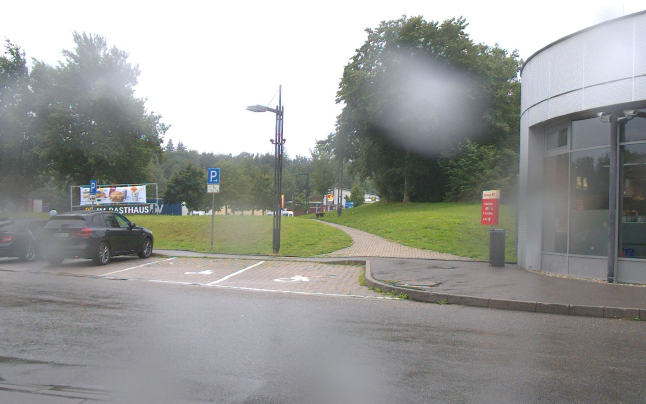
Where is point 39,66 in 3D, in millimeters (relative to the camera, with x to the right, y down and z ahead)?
(-21603, -9879, 48988)

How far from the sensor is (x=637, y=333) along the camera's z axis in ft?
27.4

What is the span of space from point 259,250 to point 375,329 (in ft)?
52.9

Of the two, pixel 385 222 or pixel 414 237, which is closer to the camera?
pixel 414 237

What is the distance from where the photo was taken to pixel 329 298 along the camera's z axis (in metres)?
11.7

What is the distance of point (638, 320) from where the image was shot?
942 centimetres

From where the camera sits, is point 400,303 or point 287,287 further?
point 287,287

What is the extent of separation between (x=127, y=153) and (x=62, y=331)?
45020 mm

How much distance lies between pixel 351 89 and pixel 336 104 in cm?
314

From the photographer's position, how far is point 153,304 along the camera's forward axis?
11.1 m

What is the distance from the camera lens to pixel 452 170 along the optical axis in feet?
137

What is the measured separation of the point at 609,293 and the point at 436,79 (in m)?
31.8

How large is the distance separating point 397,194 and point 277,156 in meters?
28.4

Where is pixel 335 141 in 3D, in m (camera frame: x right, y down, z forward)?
(0.86, -3.99, 44.34)

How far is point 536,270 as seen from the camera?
16.6 meters

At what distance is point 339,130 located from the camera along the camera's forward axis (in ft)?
144

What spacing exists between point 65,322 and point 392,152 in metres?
42.9

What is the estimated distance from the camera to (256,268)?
60.2ft

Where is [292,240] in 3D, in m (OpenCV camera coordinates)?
(-1.24, 1.47, 25.81)

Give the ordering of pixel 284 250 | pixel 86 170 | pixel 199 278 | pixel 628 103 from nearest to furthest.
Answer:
pixel 628 103 → pixel 199 278 → pixel 284 250 → pixel 86 170

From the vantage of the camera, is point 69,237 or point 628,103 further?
point 69,237

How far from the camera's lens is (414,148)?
47.4 meters

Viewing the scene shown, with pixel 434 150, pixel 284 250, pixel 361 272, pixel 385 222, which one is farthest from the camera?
pixel 434 150
